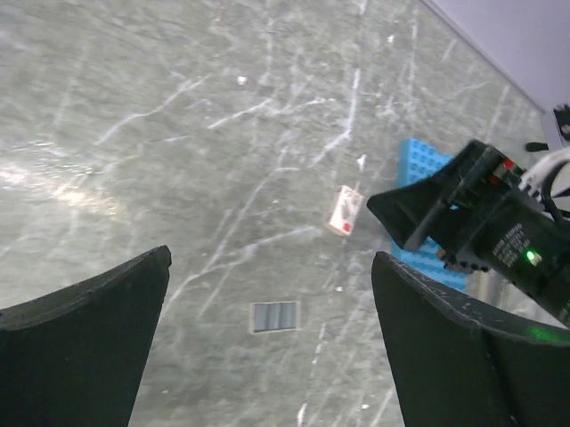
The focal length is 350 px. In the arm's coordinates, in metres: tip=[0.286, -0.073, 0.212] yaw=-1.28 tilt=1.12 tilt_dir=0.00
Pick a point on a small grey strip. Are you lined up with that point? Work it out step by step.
Small grey strip: at (273, 316)
Where the gripper would land if lowered straight down: (168, 264)
Error right in the picture ≈ 0.109 m
Error up in the picture ≈ -0.051 m
Picture right, in the arm's axes = (cos(yaw), sin(yaw)) = (cos(-1.28), sin(-1.28)) = (0.287, -0.958)
Picture up, in the arm's axes = (-sin(yaw), cos(yaw)) = (0.958, 0.287)
Move = error right × picture right + error up × picture up = 0.109 × (0.287, -0.958) + (-0.051) × (0.958, 0.287) = (-0.018, -0.119) m
New position = tip + move = (0.286, -0.073) + (-0.018, -0.119) = (0.268, -0.192) m
Distance to move = √((-0.018)² + (-0.119)²) = 0.120 m
Lined up (within 0.02 m)? 0.120 ≥ 0.02, so no
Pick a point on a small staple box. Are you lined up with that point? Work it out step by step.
Small staple box: at (347, 204)
Where the gripper would land if lowered straight down: (168, 264)
Error right in the picture ≈ 0.191 m
Error up in the picture ≈ 0.073 m
Picture right, in the arm's axes = (cos(yaw), sin(yaw)) = (cos(-1.28), sin(-1.28)) = (0.287, -0.958)
Picture up, in the arm's axes = (-sin(yaw), cos(yaw)) = (0.958, 0.287)
Move = error right × picture right + error up × picture up = 0.191 × (0.287, -0.958) + 0.073 × (0.958, 0.287) = (0.125, -0.162) m
New position = tip + move = (0.286, -0.073) + (0.125, -0.162) = (0.411, -0.235) m
Distance to move = √(0.125² + (-0.162)²) = 0.205 m
Lined up (within 0.02 m)? 0.205 ≥ 0.02, so no
